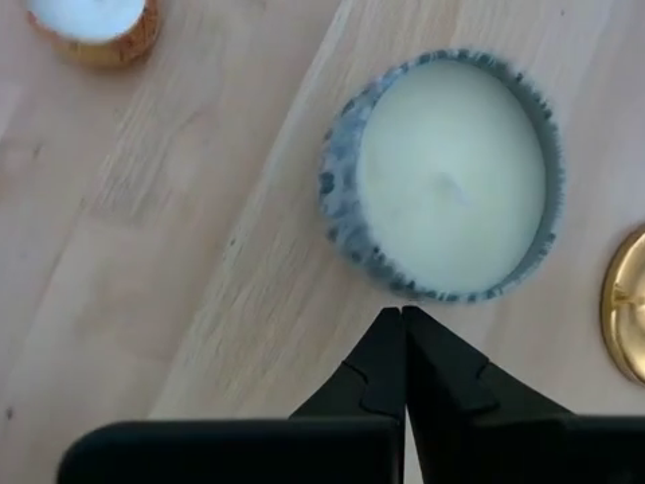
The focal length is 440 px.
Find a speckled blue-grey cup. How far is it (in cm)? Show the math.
Position in the image: (350, 237)
Opposite edges: (441, 50), (441, 300)
Size in pixels = 300 - 50 = 250 px
True size: about 5.8 cm
Depth = focal length * true size / size in pixels = 440 * 5.8 / 250 = 10.2 cm
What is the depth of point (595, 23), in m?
0.157
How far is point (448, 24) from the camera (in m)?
0.138
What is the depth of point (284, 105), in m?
0.268
